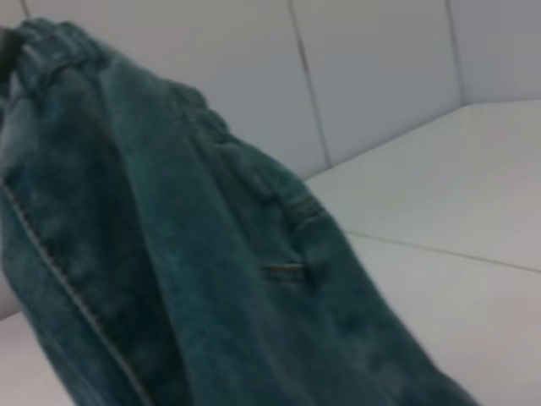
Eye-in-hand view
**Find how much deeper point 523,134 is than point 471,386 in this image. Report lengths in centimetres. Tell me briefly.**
I'd say 45.9 cm.

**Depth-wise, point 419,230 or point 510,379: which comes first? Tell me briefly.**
Point 510,379 is the nearer one.

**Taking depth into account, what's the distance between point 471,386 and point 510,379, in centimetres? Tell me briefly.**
~2.3 cm

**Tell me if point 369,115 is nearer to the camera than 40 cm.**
No.

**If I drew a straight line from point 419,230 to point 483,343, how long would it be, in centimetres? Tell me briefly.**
I'd say 21.6 cm.

